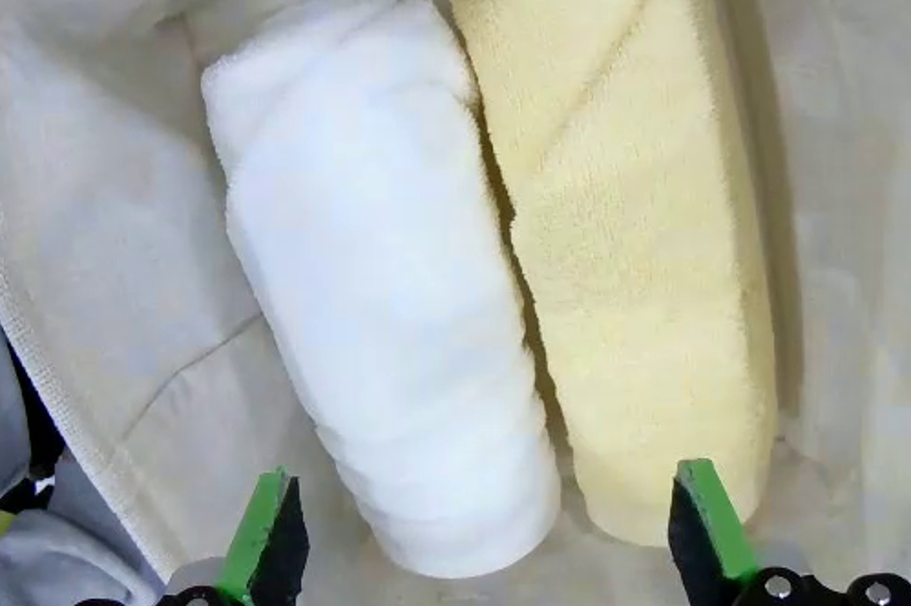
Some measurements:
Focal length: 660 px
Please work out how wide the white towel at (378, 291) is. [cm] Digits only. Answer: 8.3
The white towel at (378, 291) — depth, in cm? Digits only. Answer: 20.1
